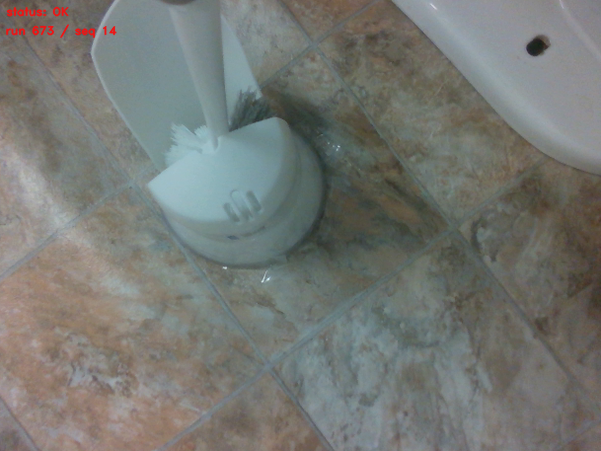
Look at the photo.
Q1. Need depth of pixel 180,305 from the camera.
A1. ~41.7 cm

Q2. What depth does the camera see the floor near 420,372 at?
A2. ~40.4 cm

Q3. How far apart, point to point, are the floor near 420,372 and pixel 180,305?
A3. ~17.0 cm

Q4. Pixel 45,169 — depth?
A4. ~43.0 cm

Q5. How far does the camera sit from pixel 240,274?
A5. ~41.7 cm

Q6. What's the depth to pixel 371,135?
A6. ~42.0 cm

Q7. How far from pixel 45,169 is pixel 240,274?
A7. ~15.8 cm

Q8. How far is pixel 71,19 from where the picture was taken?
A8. ~43.9 cm

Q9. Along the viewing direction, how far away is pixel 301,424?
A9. ~40.6 cm

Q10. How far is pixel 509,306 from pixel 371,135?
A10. ~15.0 cm

